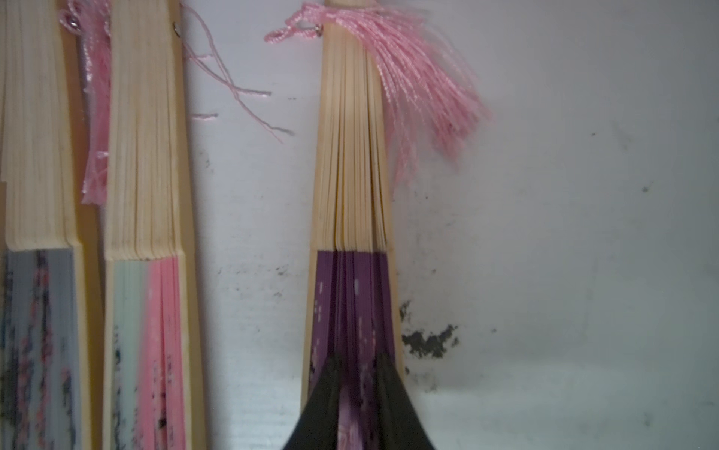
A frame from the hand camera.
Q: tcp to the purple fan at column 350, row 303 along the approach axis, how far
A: Close to 0.6 cm.
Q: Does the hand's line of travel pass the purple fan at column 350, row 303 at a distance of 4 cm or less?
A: yes
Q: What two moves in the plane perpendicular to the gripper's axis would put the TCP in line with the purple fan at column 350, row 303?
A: It's 0.3 cm to the left and 2.4 cm up.
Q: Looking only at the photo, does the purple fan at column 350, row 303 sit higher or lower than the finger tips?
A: In the photo, the purple fan at column 350, row 303 appears higher than the finger tips.
